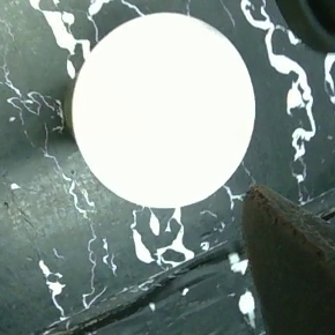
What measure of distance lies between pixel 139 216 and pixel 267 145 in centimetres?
10.9

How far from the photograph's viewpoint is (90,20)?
1.038 ft

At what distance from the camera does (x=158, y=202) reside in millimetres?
230

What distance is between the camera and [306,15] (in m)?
0.164

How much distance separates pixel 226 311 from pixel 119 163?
0.682 ft

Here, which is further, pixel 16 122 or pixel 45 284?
pixel 45 284

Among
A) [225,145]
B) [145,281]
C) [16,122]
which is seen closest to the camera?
[225,145]

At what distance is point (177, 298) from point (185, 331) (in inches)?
1.06

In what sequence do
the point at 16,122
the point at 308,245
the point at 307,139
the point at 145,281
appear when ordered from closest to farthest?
the point at 308,245
the point at 16,122
the point at 145,281
the point at 307,139

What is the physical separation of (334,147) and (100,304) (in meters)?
0.212

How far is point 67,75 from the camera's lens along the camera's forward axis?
31.6 cm

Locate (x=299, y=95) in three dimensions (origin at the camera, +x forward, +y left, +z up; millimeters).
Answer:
(380, -97, 54)

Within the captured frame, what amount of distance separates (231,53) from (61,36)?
12.7 cm

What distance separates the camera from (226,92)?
0.236 metres

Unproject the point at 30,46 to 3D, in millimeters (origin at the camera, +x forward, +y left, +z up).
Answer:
(305, 87, 76)

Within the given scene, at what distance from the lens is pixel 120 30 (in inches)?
8.40

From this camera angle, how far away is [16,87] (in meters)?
0.305

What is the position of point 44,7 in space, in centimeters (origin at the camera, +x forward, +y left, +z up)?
(30.5, 7.8, 10.1)

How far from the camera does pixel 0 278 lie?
31.8 centimetres

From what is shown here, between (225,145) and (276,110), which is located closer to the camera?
(225,145)

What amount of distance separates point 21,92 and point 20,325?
0.153 m

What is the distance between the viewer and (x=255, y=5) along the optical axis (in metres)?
0.358
